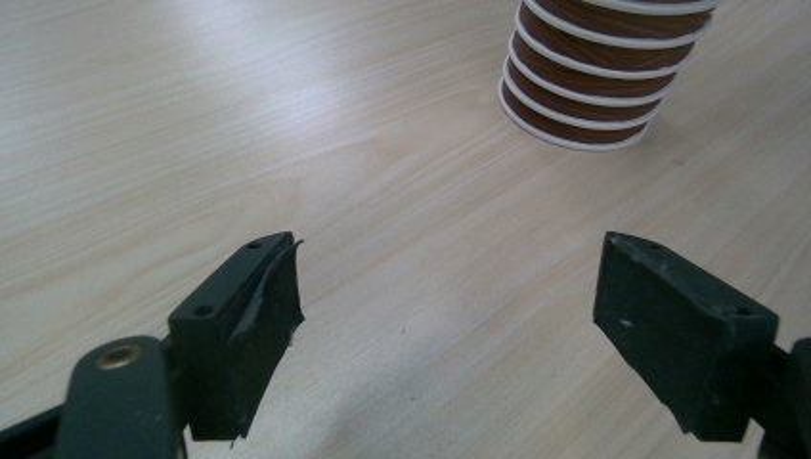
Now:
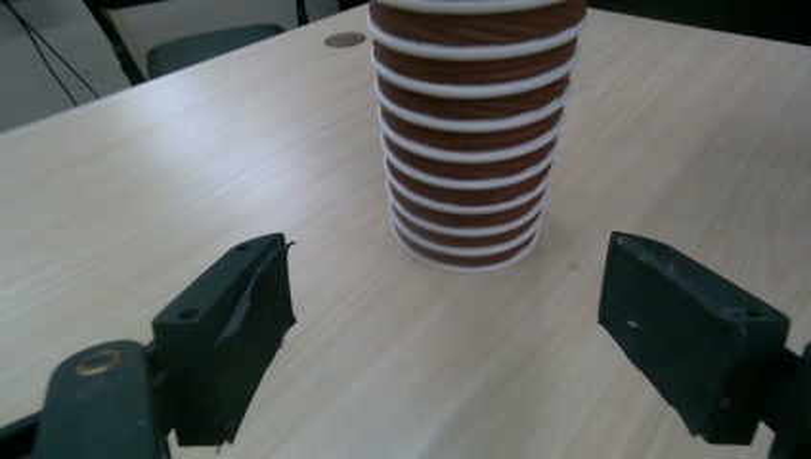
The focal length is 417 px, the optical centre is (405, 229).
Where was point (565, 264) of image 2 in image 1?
[671, 159]
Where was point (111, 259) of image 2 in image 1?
[215, 82]
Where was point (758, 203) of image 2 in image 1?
out of view
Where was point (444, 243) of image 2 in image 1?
[561, 111]
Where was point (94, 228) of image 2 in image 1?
[196, 53]
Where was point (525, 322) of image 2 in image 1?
[627, 200]
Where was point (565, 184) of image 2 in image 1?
[675, 90]
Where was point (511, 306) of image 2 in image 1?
[614, 185]
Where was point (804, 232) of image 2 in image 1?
out of view
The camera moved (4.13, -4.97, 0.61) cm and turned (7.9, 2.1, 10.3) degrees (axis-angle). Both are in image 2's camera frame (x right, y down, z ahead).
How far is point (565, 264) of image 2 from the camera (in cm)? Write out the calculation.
Same point in image 1: (671, 159)
Lens distortion: small
Corrected for the turn = (671, 159) rotated by (-7.9, -2.1, -10.3) degrees = (634, 175)
Parallax in y = 175 - 264 = -89 px
Pixels from centre = 175 - 229 = -54 px
Depth = (focal length * move down - pixels from centre * move ahead) / parallax = (417 * (-4.97) - (-54) * 0.61) / (-89) = (-2072.49 - (-32.94)) / (-89) = -2039.55 / (-89) = 22.9 cm
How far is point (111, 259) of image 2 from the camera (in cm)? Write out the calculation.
Same point in image 1: (215, 82)
Lens distortion: small
Corrected for the turn = (215, 82) rotated by (-7.9, -2.1, -10.3) degrees = (185, 178)
Parallax in y = 178 - 259 = -81 px
Pixels from centre = 178 - 229 = -51 px
Depth = (focal length * move down - pixels from centre * move ahead) / parallax = (417 * (-4.97) - (-51) * 0.61) / (-81) = (-2072.49 - (-31.11)) / (-81) = -2041.38 / (-81) = 25.2 cm
